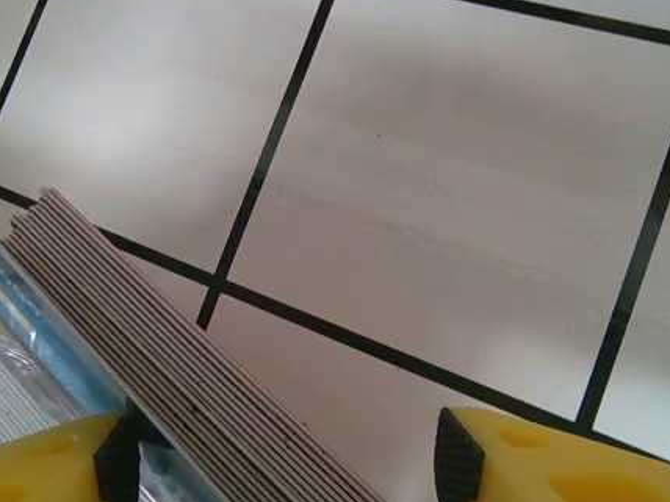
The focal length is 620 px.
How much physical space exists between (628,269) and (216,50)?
12.9 cm

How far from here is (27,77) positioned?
0.649 feet

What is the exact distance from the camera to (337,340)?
16.8cm

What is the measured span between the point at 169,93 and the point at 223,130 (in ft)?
0.07

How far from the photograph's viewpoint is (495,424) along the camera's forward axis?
0.279 ft

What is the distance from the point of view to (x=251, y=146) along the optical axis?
179mm

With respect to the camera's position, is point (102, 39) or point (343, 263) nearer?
point (343, 263)

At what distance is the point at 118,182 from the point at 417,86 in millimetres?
94

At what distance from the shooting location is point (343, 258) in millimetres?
170

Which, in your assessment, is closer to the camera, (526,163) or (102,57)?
(526,163)

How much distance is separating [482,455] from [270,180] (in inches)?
4.52

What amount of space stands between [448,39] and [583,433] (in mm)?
106

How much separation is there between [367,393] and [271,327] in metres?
0.03

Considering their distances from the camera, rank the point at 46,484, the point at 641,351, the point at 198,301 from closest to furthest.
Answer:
1. the point at 46,484
2. the point at 641,351
3. the point at 198,301

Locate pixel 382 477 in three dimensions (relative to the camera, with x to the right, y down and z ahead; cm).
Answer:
(1.2, 5.7, 16.2)

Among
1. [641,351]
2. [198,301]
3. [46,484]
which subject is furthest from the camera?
[198,301]

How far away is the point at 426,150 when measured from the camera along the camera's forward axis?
16.9 centimetres

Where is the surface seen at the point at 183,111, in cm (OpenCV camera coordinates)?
(-4.6, -4.3, 18.5)

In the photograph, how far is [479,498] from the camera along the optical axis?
79mm

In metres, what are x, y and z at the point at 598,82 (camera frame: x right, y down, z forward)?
(0.067, -0.043, 0.163)

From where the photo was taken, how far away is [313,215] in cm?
17.3

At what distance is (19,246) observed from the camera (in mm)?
97
